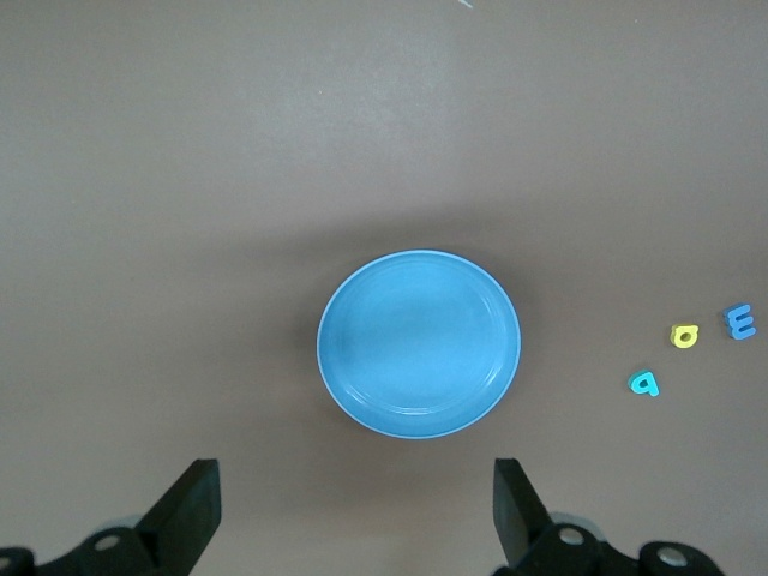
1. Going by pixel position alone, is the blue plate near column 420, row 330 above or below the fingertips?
In the shot, the blue plate near column 420, row 330 is above the fingertips.
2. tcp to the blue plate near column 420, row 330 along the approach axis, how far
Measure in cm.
The blue plate near column 420, row 330: 30.3 centimetres.
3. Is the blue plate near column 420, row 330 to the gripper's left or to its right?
Going by the photo, right.
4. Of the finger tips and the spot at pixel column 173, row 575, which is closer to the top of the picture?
The finger tips are nearer the top of the picture than the spot at pixel column 173, row 575.
